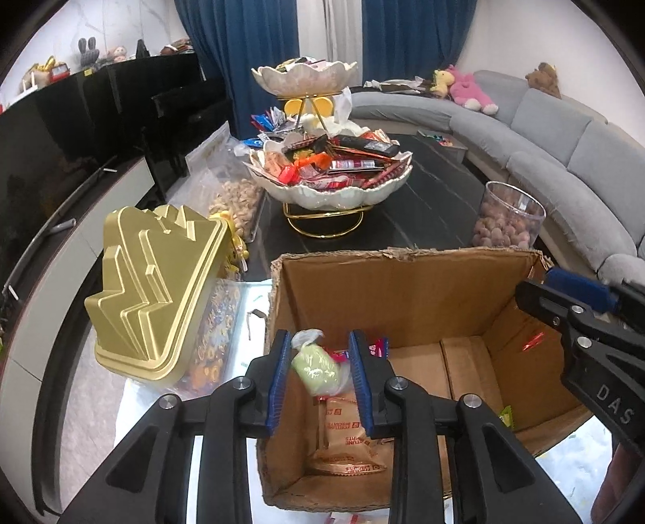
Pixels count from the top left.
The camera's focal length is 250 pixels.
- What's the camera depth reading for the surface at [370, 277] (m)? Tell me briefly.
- 0.176 m or so.
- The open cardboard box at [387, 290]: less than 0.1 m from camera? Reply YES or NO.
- NO.
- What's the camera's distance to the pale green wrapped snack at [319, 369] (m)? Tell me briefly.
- Close to 0.115 m.
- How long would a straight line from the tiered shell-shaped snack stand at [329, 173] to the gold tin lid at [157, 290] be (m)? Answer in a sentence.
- They're about 0.280 m apart.
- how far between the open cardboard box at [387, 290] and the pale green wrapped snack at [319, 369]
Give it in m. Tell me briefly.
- Looks like 0.095 m.
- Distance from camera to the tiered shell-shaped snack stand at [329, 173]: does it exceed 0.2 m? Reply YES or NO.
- YES.
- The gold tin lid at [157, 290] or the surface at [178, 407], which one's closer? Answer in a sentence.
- I'd say the surface at [178, 407].
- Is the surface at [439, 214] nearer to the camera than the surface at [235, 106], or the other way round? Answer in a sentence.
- The surface at [439, 214] sits closer.
